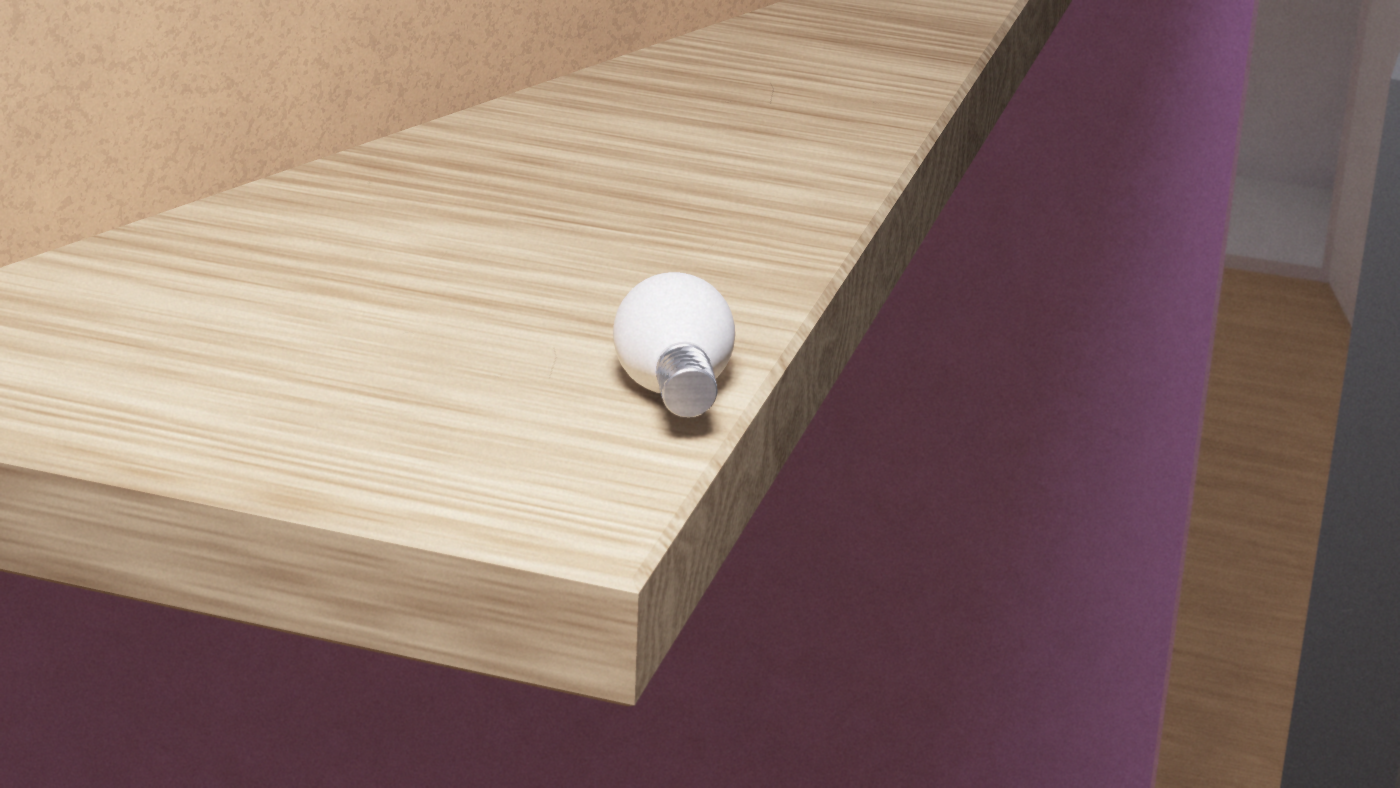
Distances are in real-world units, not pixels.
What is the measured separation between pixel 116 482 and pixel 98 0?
132mm

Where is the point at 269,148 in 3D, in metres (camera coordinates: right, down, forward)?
(-0.106, -0.060, 0.750)

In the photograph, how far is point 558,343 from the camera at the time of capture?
0.680 m

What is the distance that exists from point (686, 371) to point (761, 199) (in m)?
0.130

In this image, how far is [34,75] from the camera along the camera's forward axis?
690 millimetres

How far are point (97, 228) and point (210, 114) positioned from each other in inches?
1.55

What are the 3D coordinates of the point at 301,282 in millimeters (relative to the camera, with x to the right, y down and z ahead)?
(-92, -26, 702)

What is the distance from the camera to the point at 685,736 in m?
1.675

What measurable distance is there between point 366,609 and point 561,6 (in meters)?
0.244

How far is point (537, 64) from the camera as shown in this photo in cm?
80.9

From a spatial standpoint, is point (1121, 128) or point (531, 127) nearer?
point (531, 127)

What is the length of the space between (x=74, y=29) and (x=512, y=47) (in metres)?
0.141

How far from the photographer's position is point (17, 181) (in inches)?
27.46

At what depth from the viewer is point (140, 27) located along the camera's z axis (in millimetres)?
707

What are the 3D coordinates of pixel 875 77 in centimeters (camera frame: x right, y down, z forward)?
(4.7, -8.6, 82.6)

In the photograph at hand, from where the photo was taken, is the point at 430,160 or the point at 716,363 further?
the point at 430,160

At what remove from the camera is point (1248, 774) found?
86.28 inches

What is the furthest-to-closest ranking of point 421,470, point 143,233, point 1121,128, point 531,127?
point 1121,128
point 531,127
point 143,233
point 421,470

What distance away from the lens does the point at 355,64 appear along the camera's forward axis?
2.498ft

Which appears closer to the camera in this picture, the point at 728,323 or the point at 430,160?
the point at 728,323

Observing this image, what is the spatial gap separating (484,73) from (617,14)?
49 millimetres

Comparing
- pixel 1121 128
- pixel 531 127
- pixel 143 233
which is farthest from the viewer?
pixel 1121 128

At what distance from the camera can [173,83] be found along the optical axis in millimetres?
721
